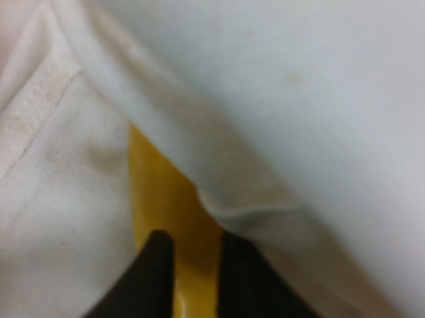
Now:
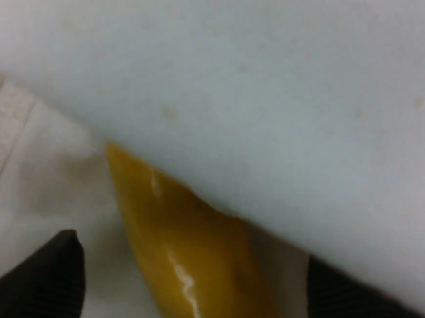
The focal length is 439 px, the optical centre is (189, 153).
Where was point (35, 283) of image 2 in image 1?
on the gripper
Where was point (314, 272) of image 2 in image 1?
on the gripper
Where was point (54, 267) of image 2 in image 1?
on the gripper
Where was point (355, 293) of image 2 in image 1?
on the gripper
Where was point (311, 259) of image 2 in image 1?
on the gripper
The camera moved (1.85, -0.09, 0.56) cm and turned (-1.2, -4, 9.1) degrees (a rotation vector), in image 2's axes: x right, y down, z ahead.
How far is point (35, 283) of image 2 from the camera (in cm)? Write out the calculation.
In image 1: it moves with the camera, so can't triangulate
Estimated depth ≈ 8.7 cm
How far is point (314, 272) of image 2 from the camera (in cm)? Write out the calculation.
In image 1: it moves with the camera, so can't triangulate
Estimated depth ≈ 11.4 cm
